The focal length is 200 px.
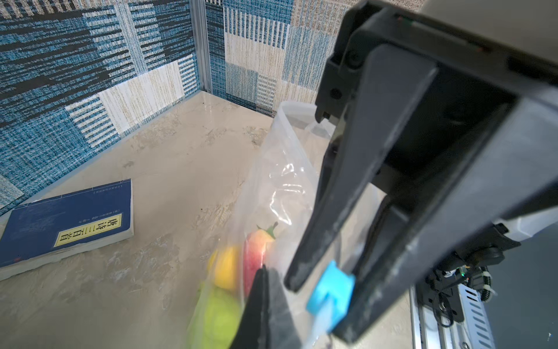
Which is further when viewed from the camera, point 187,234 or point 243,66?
point 243,66

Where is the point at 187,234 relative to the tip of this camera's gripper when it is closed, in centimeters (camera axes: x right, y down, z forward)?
(-15.3, 6.7, 28.0)

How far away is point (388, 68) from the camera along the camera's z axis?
0.224ft

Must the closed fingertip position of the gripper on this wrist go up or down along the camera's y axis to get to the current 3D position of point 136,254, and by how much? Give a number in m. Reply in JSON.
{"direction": "down", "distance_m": 0.089}

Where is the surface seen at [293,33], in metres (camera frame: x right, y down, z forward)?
(0.072, -0.349, 0.539)

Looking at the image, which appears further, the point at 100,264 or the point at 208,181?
the point at 208,181

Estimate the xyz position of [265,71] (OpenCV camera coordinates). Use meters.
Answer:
(-0.009, -0.299, 0.644)

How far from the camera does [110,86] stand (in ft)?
1.56

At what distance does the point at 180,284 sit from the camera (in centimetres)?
31.9

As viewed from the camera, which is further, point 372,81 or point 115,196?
point 115,196

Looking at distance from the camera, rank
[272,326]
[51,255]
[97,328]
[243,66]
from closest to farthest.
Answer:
1. [272,326]
2. [97,328]
3. [51,255]
4. [243,66]

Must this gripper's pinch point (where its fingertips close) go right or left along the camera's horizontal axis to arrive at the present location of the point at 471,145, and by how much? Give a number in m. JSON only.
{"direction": "right", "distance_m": 0.062}

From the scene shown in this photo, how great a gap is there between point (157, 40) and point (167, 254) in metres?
0.53

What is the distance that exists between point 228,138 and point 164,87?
10.42 inches

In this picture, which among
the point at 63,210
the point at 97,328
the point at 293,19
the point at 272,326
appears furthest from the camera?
the point at 293,19

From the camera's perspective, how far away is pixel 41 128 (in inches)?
15.20

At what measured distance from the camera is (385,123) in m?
0.06

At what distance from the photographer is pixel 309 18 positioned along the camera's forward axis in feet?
1.65

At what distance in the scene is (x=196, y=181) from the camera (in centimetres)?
45.6

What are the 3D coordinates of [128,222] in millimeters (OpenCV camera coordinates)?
(-251, 92, 354)

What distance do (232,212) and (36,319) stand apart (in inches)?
12.04

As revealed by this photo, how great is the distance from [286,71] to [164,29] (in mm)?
365

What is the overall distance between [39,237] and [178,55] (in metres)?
0.54

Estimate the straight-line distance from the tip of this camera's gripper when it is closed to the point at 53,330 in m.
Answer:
0.37

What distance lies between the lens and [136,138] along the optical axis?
524 millimetres

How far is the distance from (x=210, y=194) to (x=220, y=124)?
0.818 feet

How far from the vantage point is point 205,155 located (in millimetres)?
515
